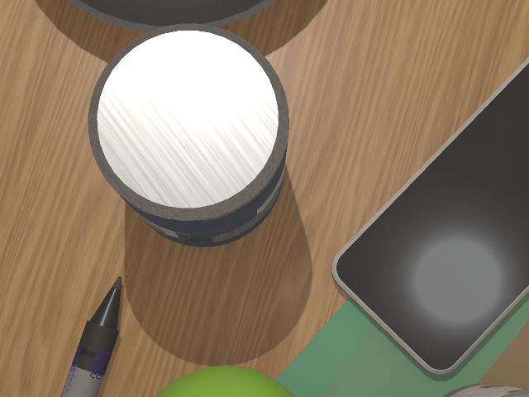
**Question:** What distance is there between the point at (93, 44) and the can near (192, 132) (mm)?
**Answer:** Roughly 139 mm.

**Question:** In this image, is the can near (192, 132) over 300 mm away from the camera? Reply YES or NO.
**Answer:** YES

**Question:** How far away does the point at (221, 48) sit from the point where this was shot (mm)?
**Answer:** Looks like 389 mm.

